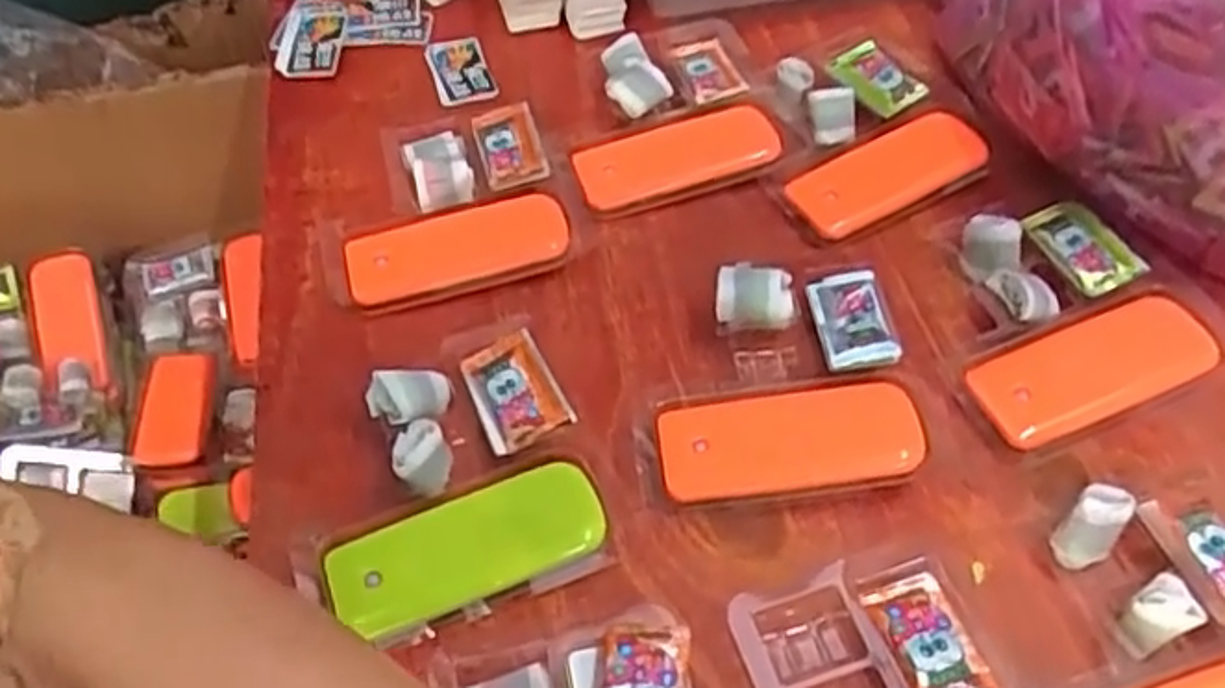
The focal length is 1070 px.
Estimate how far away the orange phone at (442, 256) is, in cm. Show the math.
Opposite edges: (347, 277), (567, 219)
True span across the view ≈ 10.7 cm
Span in pixels = √((567 − 347)² + (277 − 219)²) = 228 px
Distance = focal length × true span / span in pixels = 1070 × 10.7 / 228 = 50.2 cm
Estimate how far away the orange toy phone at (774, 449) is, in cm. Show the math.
Opposite edges: (659, 459), (921, 423)
True span across the view ≈ 10.7 cm
Span in pixels = √((921 − 659)² + (459 − 423)²) = 264 px
Distance = focal length × true span / span in pixels = 1070 × 10.7 / 264 = 43.4 cm
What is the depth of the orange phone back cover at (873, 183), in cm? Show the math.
Opposite edges: (801, 216), (975, 129)
True span across the view ≈ 9.7 cm
Span in pixels = √((975 − 801)² + (216 − 129)²) = 195 px
Distance = focal length × true span / span in pixels = 1070 × 9.7 / 195 = 53.2 cm
